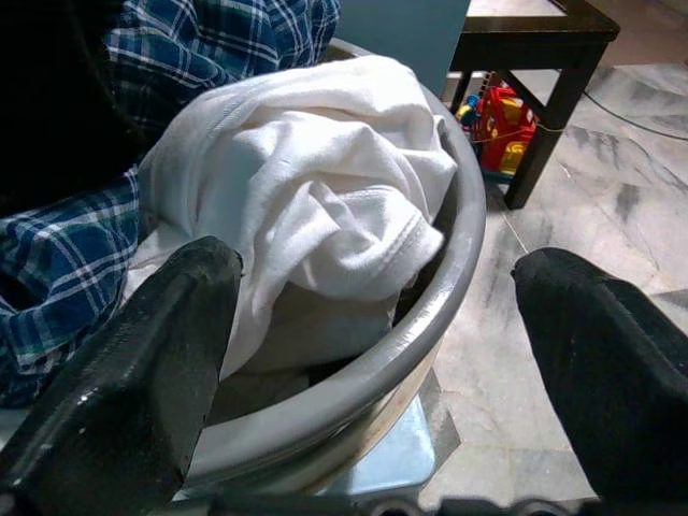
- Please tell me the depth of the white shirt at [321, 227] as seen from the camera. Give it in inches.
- The white shirt at [321, 227] sits about 5.5 in away.
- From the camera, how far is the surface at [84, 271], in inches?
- 4.8 in, roughly.
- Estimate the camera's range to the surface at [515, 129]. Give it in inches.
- The surface at [515, 129] sits about 39.9 in away.
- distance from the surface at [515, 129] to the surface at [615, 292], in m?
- About 1.048 m, straight-line.
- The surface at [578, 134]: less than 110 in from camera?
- Yep.
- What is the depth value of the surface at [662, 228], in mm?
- Close to 1026 mm.
